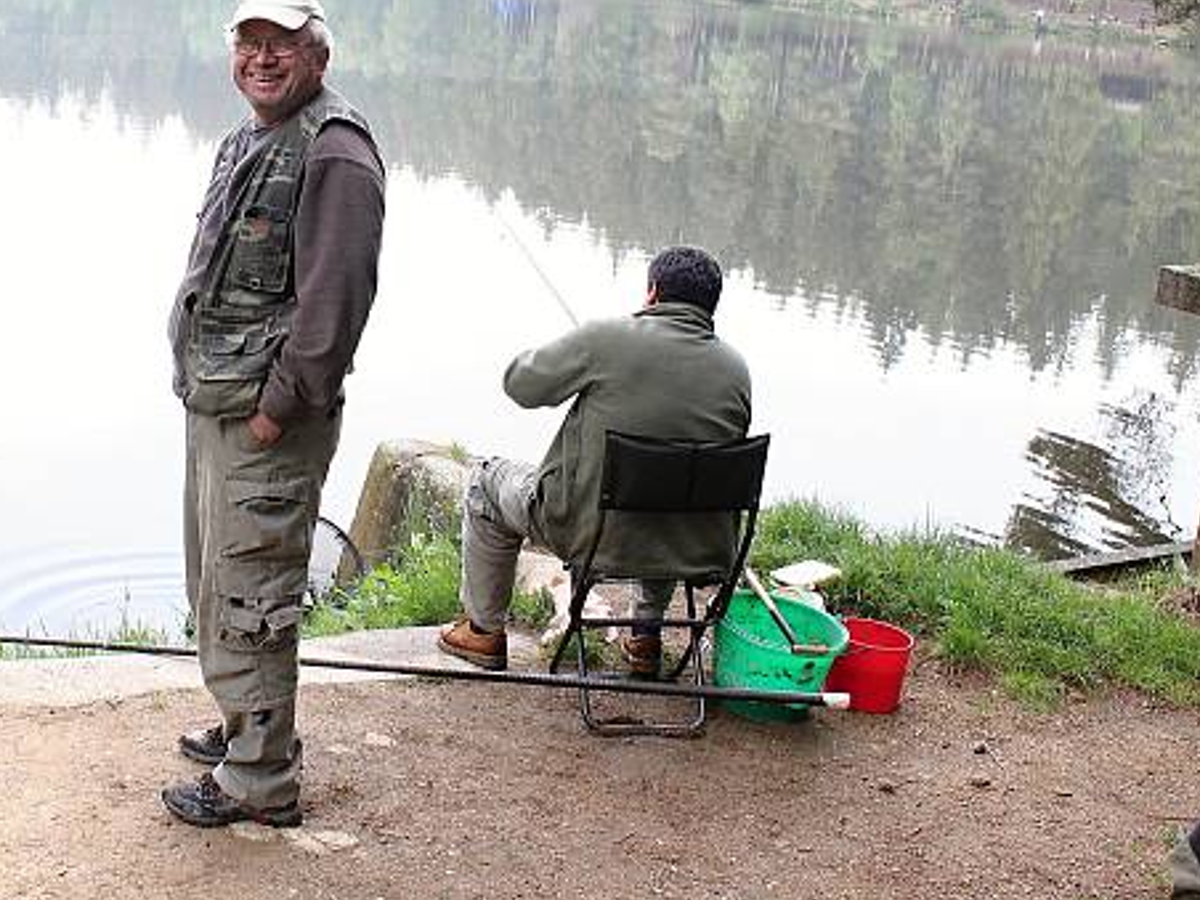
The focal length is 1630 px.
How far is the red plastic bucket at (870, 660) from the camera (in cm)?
432.0
